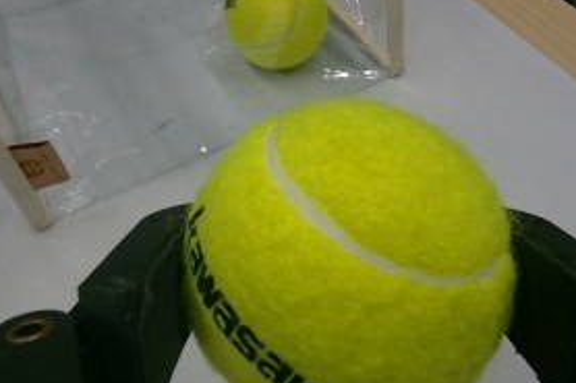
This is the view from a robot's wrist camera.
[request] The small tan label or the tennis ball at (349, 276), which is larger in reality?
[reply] the tennis ball
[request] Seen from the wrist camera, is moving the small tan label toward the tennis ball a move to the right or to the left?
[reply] right
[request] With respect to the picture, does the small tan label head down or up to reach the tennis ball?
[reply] down
